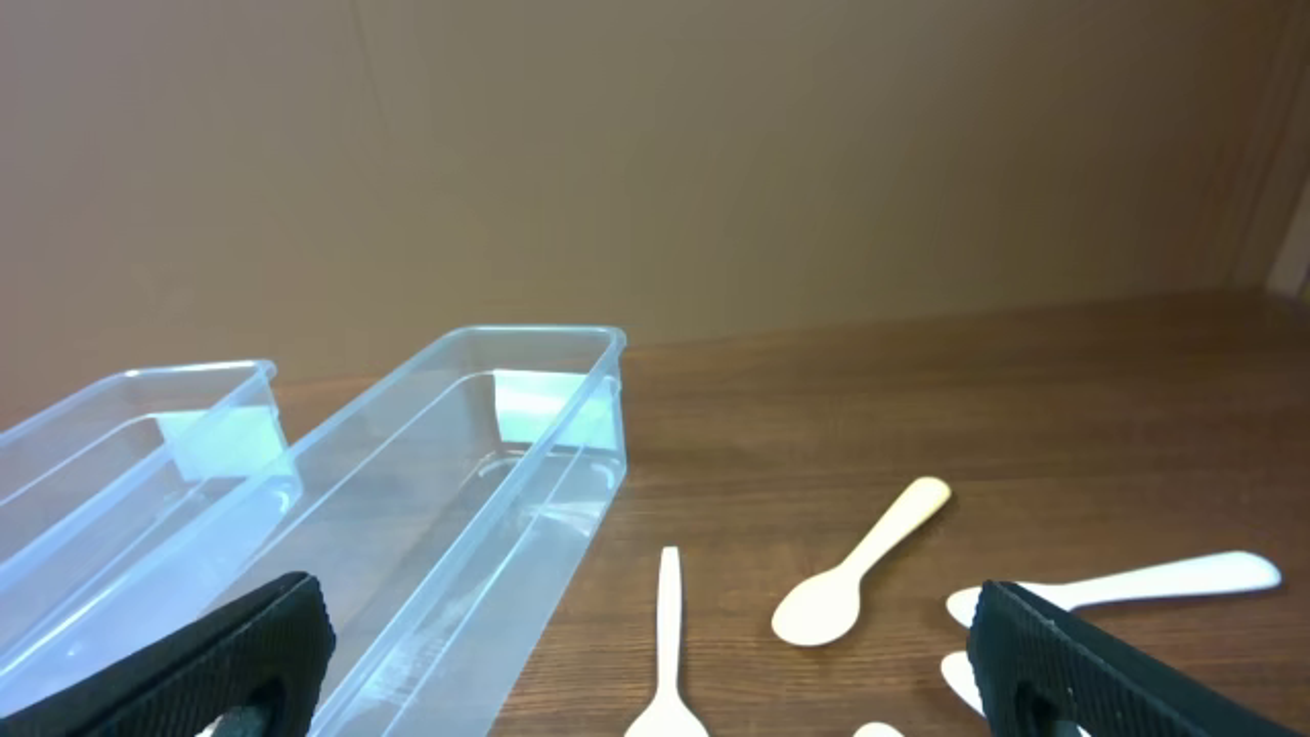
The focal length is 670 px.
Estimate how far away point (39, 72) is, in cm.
51.3
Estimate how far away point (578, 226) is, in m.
0.58
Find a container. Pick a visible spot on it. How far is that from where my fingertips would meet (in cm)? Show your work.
Where the fingertips would meet: pixel (647, 609), depth: about 9.5 cm
Container: pixel (443, 490), depth: about 43.4 cm
Forward = object depth - fingertip depth = 43.4 - 9.5 = 33.9 cm
Right of the fingertips: about -13.5 cm
Down from the fingertips: about 4.7 cm
Total distance = sqrt(forward^2 + right^2 + down^2) = sqrt(33.9^2 + (-13.5)^2 + 4.7^2) = 36.8 cm
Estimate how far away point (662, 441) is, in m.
0.47
